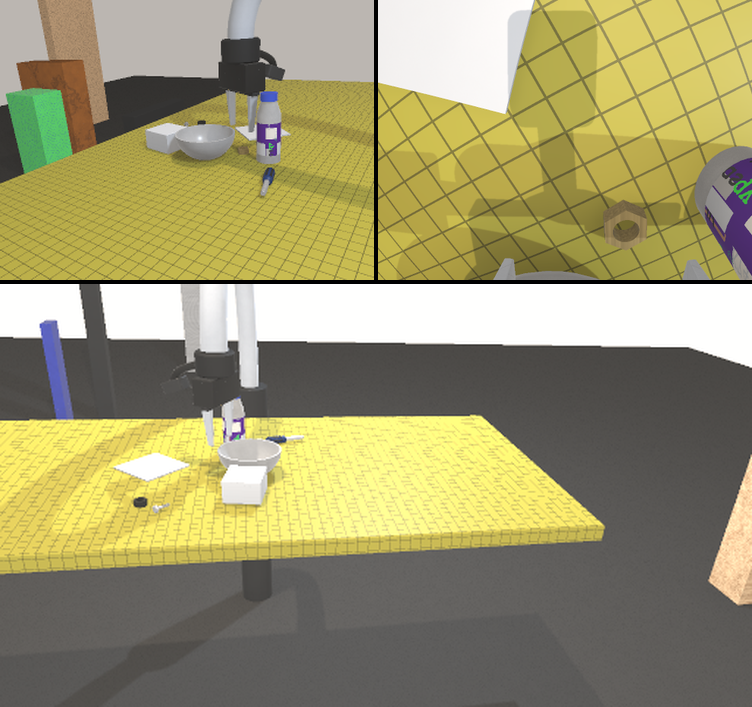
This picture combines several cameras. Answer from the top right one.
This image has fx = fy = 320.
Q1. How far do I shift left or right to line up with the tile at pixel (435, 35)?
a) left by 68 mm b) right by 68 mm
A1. a

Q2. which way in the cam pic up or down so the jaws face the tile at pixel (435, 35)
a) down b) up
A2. b

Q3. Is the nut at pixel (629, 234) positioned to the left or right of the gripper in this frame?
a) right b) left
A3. a

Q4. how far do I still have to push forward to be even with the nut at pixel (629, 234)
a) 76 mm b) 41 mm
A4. b

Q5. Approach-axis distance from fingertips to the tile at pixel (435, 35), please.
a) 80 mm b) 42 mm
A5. b

